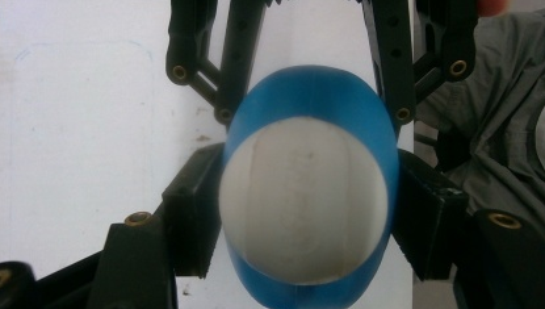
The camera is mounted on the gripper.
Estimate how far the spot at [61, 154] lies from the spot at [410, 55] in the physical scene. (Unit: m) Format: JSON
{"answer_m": 0.392}
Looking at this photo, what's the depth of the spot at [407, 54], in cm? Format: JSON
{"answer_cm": 9.3}
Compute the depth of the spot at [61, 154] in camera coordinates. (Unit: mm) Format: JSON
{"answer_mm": 343}
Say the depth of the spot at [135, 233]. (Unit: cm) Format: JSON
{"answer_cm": 6.5}
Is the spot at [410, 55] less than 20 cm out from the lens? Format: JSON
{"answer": true}
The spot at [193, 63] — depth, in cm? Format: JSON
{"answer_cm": 10.2}
